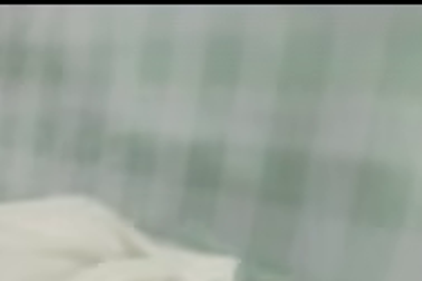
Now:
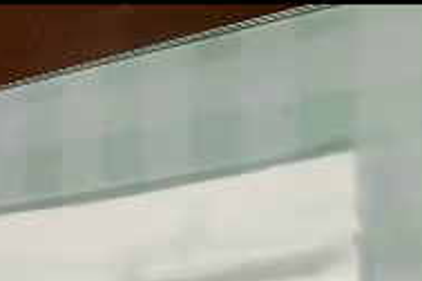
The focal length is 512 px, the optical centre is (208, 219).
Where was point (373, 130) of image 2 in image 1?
out of view
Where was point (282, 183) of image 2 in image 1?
out of view
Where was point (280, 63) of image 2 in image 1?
out of view
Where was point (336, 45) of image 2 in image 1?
out of view
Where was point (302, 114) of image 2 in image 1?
out of view
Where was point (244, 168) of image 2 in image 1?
out of view
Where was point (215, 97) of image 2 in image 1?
out of view
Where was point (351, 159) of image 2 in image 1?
out of view
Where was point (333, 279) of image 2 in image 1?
out of view
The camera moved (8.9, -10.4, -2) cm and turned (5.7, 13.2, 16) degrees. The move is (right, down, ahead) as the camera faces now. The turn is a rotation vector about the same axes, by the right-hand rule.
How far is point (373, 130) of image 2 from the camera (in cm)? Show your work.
In image 1: out of view, so can't triangulate
Estimated depth ≈ 33.7 cm
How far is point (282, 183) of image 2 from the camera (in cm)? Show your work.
In image 1: out of view, so can't triangulate
Estimated depth ≈ 36.4 cm
